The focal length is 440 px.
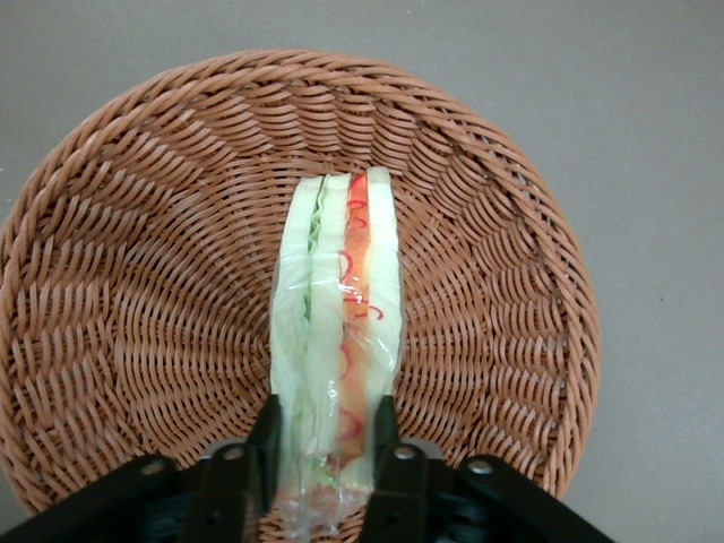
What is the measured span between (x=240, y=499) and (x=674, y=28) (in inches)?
12.51

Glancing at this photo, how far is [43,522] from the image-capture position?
91 mm

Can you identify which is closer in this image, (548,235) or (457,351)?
(548,235)

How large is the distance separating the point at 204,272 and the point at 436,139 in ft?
0.463

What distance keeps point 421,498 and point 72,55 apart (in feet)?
0.935

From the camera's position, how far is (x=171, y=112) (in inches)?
7.77

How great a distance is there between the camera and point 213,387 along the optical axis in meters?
0.247

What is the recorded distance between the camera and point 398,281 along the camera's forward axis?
0.176 metres

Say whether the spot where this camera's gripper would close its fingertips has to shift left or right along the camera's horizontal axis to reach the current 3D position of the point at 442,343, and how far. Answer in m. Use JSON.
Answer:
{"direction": "right", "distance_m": 0.056}

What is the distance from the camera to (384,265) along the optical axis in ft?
0.576

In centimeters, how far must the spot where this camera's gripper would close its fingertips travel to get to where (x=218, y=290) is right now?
11.5

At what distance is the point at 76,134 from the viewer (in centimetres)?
19.4

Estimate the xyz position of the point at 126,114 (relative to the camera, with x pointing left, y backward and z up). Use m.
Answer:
(0.106, -0.194, 0.072)

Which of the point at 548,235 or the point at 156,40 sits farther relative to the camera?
the point at 156,40

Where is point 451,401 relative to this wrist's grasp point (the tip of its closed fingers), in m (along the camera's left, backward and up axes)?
(-0.062, -0.088, -0.018)

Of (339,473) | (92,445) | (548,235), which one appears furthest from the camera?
(92,445)

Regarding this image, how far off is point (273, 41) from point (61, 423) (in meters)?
0.234

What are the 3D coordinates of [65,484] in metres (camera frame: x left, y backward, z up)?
(0.153, -0.222, -0.106)

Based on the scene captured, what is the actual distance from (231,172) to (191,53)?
74 millimetres

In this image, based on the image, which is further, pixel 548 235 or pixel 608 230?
pixel 608 230

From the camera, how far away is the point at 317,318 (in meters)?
0.158

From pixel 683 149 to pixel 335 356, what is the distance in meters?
0.246

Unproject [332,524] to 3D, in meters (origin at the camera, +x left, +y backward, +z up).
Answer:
(0.012, -0.152, -0.086)

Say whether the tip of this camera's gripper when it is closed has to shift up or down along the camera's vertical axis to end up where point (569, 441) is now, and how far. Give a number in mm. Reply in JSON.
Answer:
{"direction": "down", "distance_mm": 28}

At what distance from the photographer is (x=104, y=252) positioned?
23.2cm

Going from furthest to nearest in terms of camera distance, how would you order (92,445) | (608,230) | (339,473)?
(608,230), (92,445), (339,473)

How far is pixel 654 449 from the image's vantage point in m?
0.276
